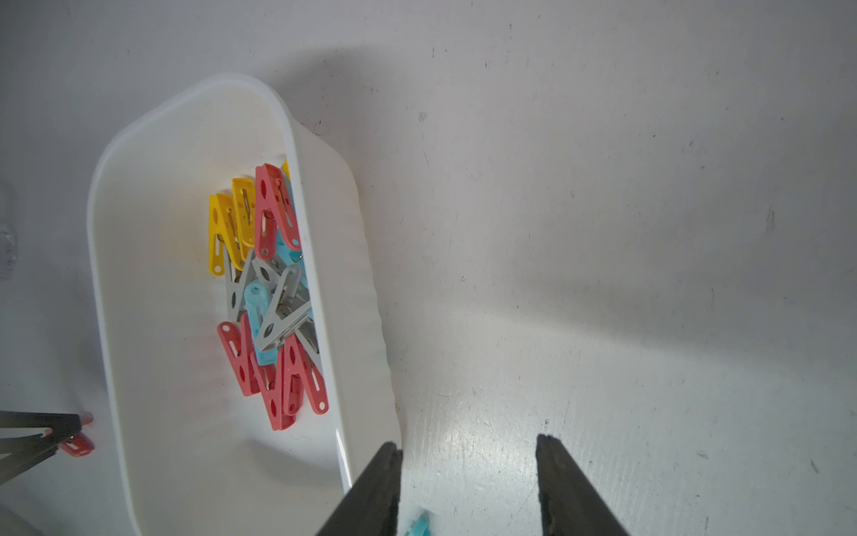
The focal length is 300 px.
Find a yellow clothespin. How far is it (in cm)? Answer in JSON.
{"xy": [242, 185], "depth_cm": 20.9}
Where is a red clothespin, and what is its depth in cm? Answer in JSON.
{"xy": [236, 337], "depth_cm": 21.7}
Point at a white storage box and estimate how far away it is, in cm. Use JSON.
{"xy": [215, 475], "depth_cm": 20.0}
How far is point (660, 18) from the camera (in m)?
0.143
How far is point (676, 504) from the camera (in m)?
0.144
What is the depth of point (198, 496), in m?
0.188
